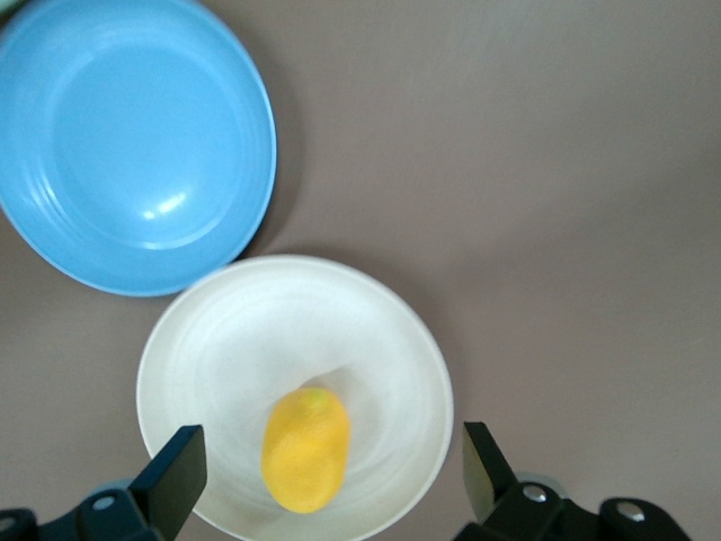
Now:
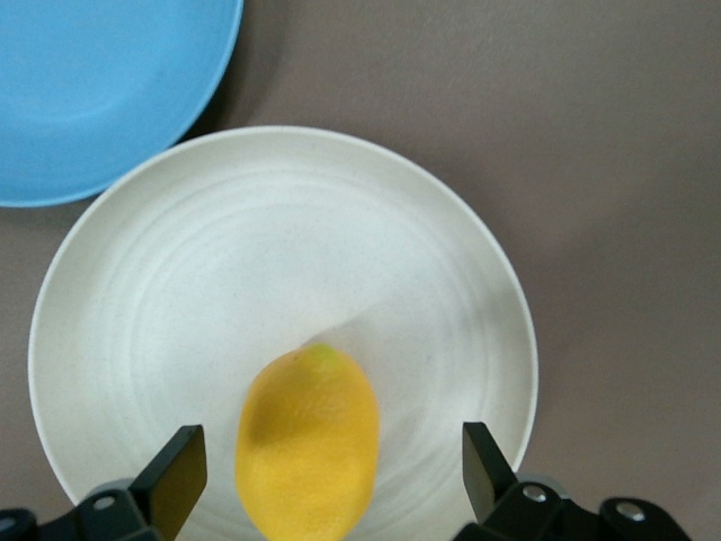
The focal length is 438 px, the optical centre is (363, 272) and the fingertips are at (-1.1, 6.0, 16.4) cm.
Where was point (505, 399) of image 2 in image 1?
[435, 424]
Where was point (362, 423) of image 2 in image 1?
[337, 439]
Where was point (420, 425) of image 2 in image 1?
[381, 437]
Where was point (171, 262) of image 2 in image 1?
[223, 326]
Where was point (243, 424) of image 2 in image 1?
[266, 434]
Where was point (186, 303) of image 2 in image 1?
[231, 352]
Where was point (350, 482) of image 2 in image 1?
[328, 473]
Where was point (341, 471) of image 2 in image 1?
[323, 467]
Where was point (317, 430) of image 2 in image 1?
[309, 443]
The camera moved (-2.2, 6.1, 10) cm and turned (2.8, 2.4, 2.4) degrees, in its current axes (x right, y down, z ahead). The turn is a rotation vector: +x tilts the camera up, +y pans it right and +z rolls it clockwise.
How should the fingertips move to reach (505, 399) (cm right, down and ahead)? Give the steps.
In image 1: (435, 424)
Lens distortion: small
Without the rotation = (435, 424) rotated by (-2.8, -2.4, -2.4) degrees = (424, 445)
Shift in x = 424 - 505 = -81 px
Pixels from centre = 424 - 363 = 61 px
Depth = (focal length * move right - pixels from centre * move ahead) / shift = (438 * (-2.2) - 61 * 10) / (-81) = (-963.6 - 610) / (-81) = -1573.6 / (-81) = 19.4 cm
Right of the camera = (x - centre x) * depth / focal length = (505 - 363) * 19.4 / 438 = 6.3 cm
Down from the camera = (y - centre y) * depth / focal length = (399 - 272) * 19.4 / 438 = 5.6 cm
Offset = (right, down, depth) - fingertips = (6.3, 5.6, 19.4) - (-1.1, 6.0, 16.4) = (7.4, -0.4, 3.0) cm
Between the fingers? no
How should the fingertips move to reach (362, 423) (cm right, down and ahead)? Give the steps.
In image 1: (337, 439)
Lens distortion: small
Without the rotation = (337, 439) rotated by (-2.8, -2.4, -2.4) degrees = (325, 466)
Shift in y = 466 - 423 = 43 px
Pixels from centre = 466 - 272 = 194 px
Depth = (focal length * move down - pixels from centre * move ahead) / shift = (438 * 6.1 - 194 * 10) / 43 = (2671.8 - 1940) / 43 = 731.8 / 43 = 17.0 cm
Right of the camera = (x - centre x) * depth / focal length = (362 - 363) * 17.0 / 438 = 0.0 cm
Down from the camera = (y - centre y) * depth / focal length = (423 - 272) * 17.0 / 438 = 5.9 cm
Offset = (right, down, depth) - fingertips = (0.0, 5.9, 17.0) - (-1.1, 6.0, 16.4) = (1.1, -0.1, 0.6) cm
Between the fingers? maybe
